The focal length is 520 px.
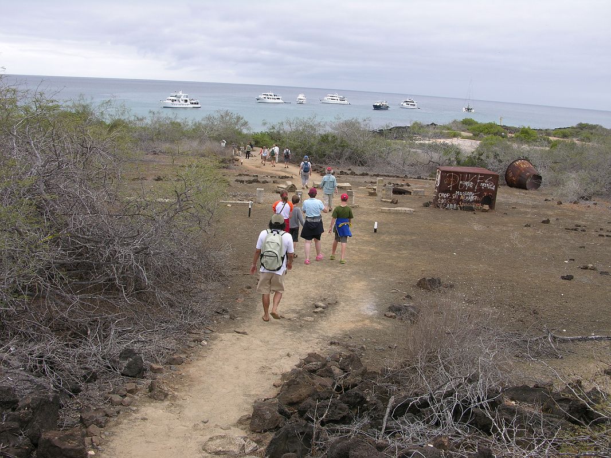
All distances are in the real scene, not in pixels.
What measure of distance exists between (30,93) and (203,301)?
5120mm

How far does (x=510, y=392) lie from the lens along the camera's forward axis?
17.1 feet

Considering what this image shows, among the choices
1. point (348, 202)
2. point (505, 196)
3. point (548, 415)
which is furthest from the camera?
point (505, 196)

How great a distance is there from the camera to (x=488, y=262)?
38.1ft

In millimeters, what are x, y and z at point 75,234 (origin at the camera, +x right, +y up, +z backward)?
(-2902, -69, -6543)

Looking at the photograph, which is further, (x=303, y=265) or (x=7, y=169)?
(x=303, y=265)

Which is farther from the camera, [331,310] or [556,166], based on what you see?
[556,166]

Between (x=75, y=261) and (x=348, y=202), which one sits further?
(x=348, y=202)

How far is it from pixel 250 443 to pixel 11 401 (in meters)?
2.09

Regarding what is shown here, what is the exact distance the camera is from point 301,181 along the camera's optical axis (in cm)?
2194

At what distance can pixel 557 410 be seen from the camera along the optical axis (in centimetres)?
485

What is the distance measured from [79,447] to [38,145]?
4.51 m

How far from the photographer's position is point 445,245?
1313cm

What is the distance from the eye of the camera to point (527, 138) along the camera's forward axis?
37969mm

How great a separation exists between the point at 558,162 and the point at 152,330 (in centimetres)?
2711

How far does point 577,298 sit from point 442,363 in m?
5.26

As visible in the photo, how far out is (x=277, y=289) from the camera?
7.55m

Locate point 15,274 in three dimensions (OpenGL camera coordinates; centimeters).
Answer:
(-301, -47, -538)

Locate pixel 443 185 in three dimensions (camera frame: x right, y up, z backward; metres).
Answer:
(4.91, 1.56, -18.42)

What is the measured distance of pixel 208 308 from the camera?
775 centimetres

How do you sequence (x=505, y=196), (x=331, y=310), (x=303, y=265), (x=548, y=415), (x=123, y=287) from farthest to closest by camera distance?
(x=505, y=196) → (x=303, y=265) → (x=331, y=310) → (x=123, y=287) → (x=548, y=415)

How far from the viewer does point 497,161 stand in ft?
92.8

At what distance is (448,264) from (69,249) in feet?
25.4
